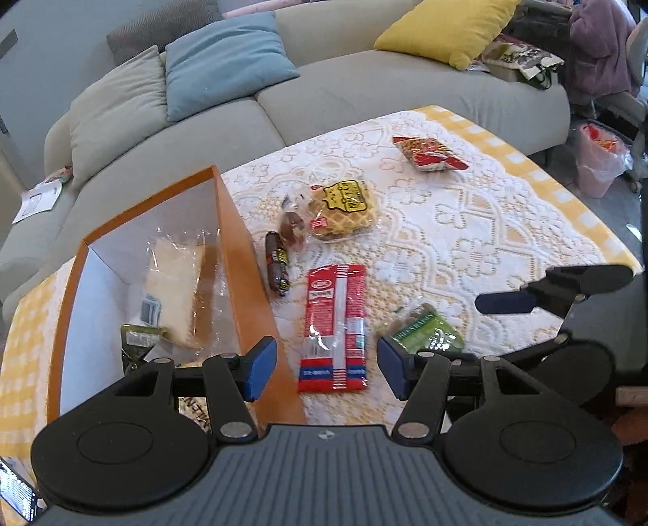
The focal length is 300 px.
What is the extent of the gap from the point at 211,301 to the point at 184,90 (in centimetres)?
84.6

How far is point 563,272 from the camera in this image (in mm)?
165

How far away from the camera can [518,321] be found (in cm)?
25.6

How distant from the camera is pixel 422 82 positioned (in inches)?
26.01

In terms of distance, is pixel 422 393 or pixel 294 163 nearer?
pixel 422 393

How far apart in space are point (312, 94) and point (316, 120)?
155mm

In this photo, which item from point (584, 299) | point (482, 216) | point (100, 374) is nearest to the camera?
point (584, 299)

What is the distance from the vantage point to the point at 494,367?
0.084 metres

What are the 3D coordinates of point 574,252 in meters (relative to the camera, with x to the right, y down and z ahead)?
(0.314, -0.023, 0.283)

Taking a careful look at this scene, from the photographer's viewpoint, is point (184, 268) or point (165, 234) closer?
point (184, 268)

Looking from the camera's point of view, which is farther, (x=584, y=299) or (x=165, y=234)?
(x=165, y=234)

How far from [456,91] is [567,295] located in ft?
2.388

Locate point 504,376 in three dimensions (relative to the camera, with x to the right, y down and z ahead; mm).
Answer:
(59, 35, 82)

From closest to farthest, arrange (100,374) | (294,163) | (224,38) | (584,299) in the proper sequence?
1. (584,299)
2. (100,374)
3. (294,163)
4. (224,38)

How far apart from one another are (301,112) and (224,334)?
1.919ft

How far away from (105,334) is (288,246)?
0.260 metres

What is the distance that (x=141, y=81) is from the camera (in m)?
0.765

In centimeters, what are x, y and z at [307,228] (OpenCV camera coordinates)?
(-2.1, -5.0, 35.5)

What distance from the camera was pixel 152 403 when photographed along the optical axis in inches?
2.50

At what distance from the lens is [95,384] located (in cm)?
24.0

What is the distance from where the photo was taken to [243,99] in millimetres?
804

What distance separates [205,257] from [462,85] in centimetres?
79.4

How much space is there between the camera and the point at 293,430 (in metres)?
0.060
